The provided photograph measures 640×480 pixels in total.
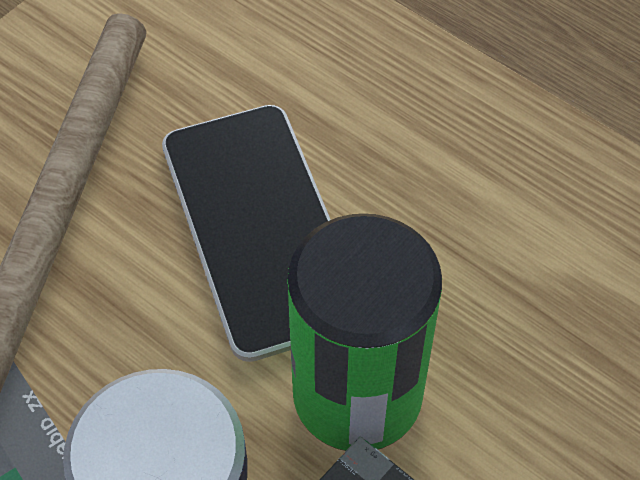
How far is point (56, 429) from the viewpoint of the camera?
0.601 m

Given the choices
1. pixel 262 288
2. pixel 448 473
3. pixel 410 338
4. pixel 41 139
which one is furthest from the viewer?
pixel 41 139

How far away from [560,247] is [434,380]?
109 millimetres

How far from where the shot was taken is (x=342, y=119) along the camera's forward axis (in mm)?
706

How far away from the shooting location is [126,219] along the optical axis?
0.669 metres

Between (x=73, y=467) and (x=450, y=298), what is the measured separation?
8.53 inches

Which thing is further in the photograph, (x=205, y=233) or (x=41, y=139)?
(x=41, y=139)

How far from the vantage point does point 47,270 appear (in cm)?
63.4

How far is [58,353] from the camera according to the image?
62.4 cm

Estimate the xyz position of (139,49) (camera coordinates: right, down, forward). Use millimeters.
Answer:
(-108, -114, 718)

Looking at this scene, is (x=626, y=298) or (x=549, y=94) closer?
(x=626, y=298)

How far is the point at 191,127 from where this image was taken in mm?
693

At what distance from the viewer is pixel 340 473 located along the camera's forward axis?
0.557 meters

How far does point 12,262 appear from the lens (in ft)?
2.046

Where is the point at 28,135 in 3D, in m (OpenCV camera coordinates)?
(-0.170, -0.061, 0.700)

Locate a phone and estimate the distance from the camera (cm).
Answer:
(246, 218), 65.9 cm

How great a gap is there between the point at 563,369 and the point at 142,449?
0.720ft

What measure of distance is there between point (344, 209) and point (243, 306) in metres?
0.086
